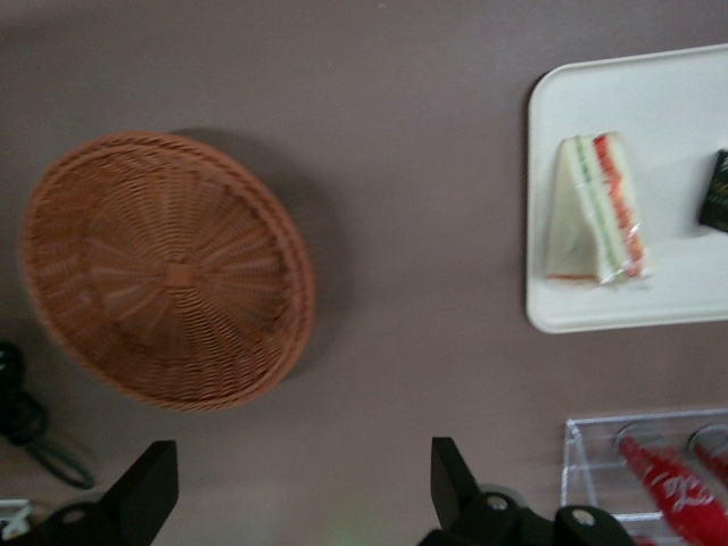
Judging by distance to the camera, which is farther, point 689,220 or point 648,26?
point 689,220

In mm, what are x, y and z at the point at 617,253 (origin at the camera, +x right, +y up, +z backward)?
(208, 22, -366)

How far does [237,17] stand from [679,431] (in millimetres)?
664

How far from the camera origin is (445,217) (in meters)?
0.452

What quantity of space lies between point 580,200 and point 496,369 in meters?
0.215

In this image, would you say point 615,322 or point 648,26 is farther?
point 615,322

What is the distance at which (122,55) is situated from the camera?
41.0 cm

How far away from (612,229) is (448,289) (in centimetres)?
16.9

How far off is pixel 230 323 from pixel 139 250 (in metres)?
0.121

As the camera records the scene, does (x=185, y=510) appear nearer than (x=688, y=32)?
No

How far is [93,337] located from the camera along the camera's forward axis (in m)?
0.479

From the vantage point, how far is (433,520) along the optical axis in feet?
1.976

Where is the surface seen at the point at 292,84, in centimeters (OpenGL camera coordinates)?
(-7.0, 18.2, -41.2)

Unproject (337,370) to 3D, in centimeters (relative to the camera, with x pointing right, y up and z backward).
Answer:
(-3.6, -10.8, -52.3)

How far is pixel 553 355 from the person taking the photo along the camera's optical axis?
0.504m

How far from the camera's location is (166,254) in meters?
0.459

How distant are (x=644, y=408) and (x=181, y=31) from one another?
0.641 metres

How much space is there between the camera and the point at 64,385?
551mm

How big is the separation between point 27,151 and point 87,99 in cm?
8.9

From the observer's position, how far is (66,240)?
1.466ft

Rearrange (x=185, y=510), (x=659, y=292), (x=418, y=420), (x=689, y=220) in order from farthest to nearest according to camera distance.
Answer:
(x=185, y=510)
(x=418, y=420)
(x=659, y=292)
(x=689, y=220)

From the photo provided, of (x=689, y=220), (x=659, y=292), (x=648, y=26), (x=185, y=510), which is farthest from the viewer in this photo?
(x=185, y=510)

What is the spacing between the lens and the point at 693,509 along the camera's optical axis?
436mm
